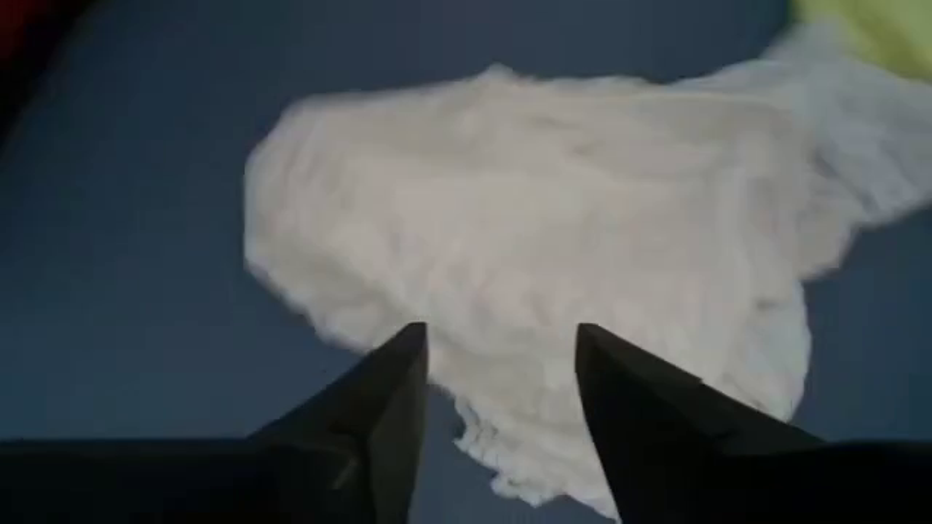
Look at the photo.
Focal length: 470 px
> What's the left-right and up-down distance between where the gripper is pointing and the blue cloth at pixel (153, 348)?
21.2 centimeters left, 9.5 centimeters down.
> tcp to the white cloth at pixel (503, 205) along the approach axis, how far
21.0 centimeters.
> How far in the gripper's pointing direction does the blue cloth at pixel (153, 348) lie beyond the fingertips?
16.4 centimeters.
